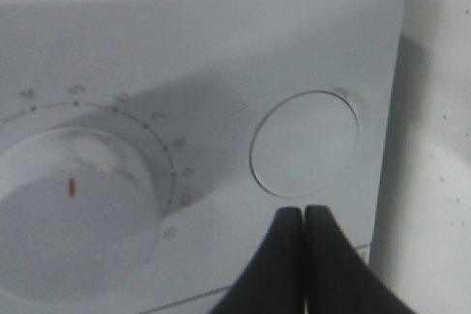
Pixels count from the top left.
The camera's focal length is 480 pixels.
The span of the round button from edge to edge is three centimetres.
